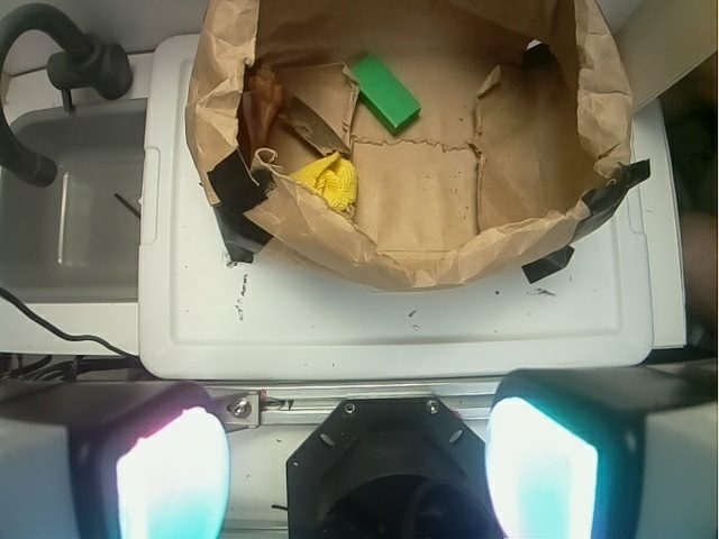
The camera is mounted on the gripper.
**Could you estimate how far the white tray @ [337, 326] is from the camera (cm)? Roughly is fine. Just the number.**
29

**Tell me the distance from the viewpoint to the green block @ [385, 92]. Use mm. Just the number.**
298

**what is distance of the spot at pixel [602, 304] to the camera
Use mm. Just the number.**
292

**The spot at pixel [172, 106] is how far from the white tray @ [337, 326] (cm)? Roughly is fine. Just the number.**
24

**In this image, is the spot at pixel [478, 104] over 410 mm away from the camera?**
no

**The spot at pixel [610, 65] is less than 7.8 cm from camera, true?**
no

